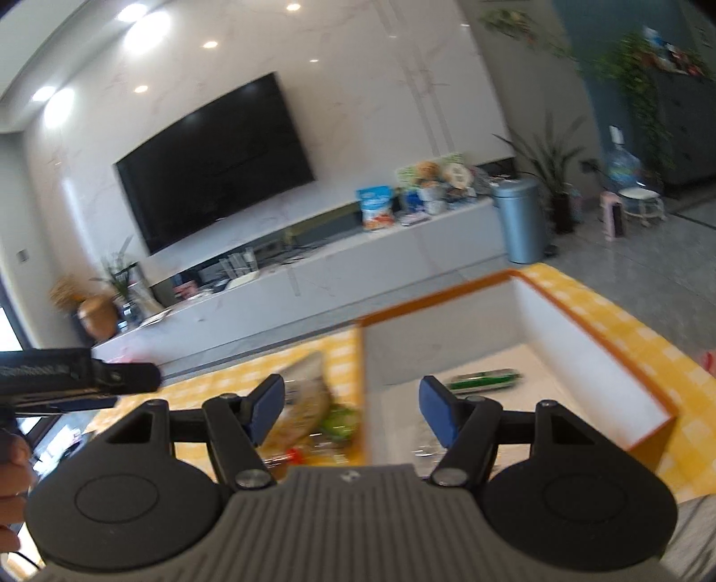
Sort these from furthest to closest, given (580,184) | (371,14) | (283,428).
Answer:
1. (580,184)
2. (371,14)
3. (283,428)

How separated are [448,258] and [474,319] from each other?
1401 millimetres

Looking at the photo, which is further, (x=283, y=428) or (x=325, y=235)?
(x=325, y=235)

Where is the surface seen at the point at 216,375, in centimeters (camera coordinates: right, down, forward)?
(-29.5, 16.2, 67.8)

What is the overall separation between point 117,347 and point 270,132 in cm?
187.6

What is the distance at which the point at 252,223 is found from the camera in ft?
6.430

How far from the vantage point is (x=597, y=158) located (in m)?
1.726

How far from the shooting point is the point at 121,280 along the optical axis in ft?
6.629

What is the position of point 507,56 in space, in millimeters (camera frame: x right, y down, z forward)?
(970, -1524, 1527)

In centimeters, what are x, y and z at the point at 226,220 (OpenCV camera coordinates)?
(-78.3, -49.6, 195.1)

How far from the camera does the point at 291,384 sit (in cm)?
35.9

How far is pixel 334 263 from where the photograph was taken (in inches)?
69.87

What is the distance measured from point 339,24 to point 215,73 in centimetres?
80.2

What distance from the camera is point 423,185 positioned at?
1.768m

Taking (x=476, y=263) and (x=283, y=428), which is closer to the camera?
(x=283, y=428)

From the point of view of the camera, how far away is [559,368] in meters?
0.330

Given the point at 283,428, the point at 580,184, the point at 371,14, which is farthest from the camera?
the point at 580,184

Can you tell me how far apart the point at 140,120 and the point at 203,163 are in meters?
0.663

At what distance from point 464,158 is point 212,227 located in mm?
1603

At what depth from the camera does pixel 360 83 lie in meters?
1.637

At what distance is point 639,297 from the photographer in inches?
37.36

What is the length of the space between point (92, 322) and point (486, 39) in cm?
336.7

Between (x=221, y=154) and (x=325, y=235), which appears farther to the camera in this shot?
(x=325, y=235)
